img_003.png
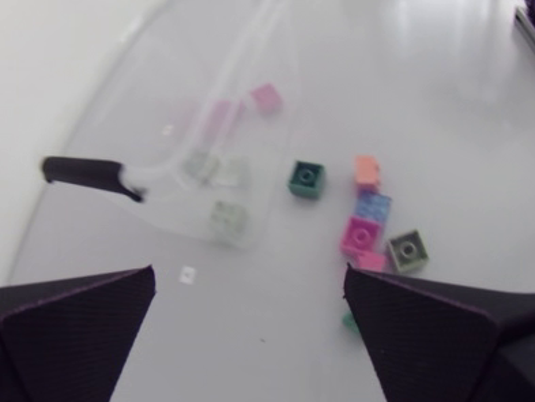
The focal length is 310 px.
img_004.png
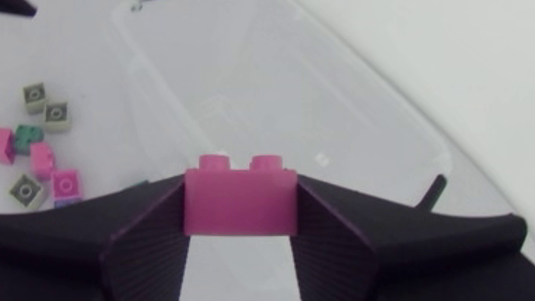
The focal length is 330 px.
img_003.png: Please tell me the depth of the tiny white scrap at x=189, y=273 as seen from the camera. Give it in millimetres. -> Approximately 323 mm.
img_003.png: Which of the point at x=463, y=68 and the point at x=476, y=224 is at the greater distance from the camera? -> The point at x=463, y=68 is more distant.
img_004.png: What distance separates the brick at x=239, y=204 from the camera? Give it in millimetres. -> The depth is 87 mm.
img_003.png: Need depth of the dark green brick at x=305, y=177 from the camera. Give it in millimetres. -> Roughly 323 mm from the viewpoint.
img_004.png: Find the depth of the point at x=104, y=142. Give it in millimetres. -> Estimated at 353 mm.
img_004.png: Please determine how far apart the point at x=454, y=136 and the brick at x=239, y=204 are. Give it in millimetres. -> Looks like 617 mm.
